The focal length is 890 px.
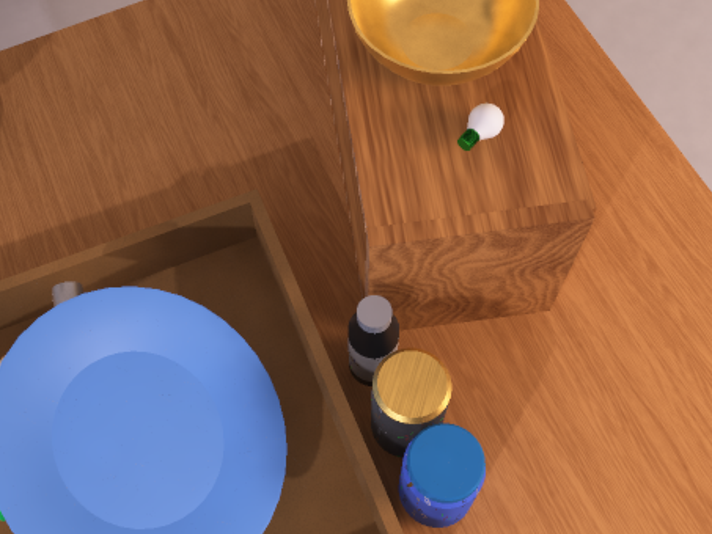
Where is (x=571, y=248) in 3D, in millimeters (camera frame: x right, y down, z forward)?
(186, -16, 773)

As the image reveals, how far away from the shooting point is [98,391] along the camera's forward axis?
0.73 metres

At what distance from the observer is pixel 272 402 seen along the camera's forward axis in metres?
0.80

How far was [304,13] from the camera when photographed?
42.16 inches

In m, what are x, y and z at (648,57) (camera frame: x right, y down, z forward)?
(0.635, -0.456, 1.942)

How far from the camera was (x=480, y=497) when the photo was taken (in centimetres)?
81.9

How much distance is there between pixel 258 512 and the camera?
75.2cm

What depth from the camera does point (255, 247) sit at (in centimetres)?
92.8

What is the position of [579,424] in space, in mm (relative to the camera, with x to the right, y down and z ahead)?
(210, 149, 848)

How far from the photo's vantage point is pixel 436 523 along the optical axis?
30.84 inches

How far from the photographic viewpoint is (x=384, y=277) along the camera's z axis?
30.33 inches

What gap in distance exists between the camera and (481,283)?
31.99 inches

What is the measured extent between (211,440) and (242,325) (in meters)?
0.15
